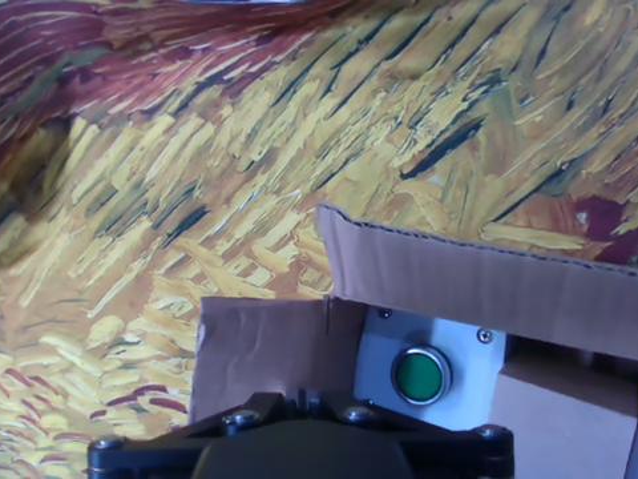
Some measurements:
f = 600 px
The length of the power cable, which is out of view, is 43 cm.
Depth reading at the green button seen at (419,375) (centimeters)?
30 cm
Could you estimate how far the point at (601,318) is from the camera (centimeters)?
21 cm
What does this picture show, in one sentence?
A gripper is positioned near an open cardboard box containing a green push button on a pale plate, set on a surface with a colourful brushstroke pattern.
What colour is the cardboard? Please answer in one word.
Brown
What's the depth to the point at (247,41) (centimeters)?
44 cm
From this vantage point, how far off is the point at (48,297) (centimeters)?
50 cm
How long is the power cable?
The power cable is 43 cm long.
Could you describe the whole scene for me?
An open cardboard box with its flaps up holds a pale panel with a round green button in a metal ring. Around it is a surface covered in a painterly pattern of yellow, dark and reddish strokes. Dark gripper parts with screws show at the bottom edge.
